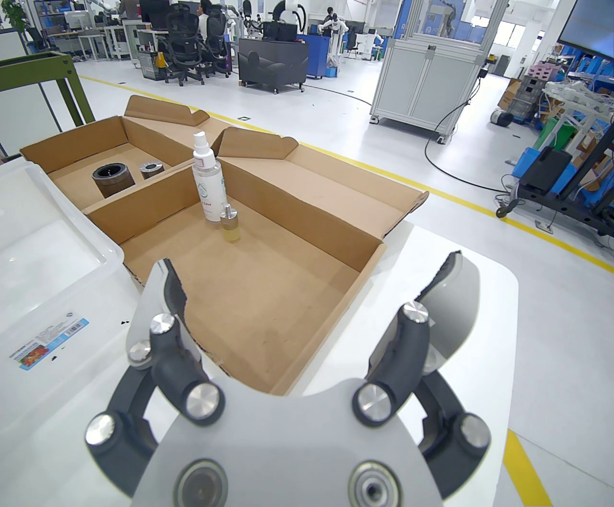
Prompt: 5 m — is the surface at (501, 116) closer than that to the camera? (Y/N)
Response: Y

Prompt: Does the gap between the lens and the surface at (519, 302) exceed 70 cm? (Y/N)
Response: Y

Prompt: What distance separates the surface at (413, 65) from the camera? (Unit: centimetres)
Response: 233.7 cm

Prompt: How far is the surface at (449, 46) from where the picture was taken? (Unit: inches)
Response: 81.0 in

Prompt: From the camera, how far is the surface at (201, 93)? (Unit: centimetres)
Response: 321.2 cm

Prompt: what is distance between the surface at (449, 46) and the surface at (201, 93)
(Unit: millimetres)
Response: 3101 mm

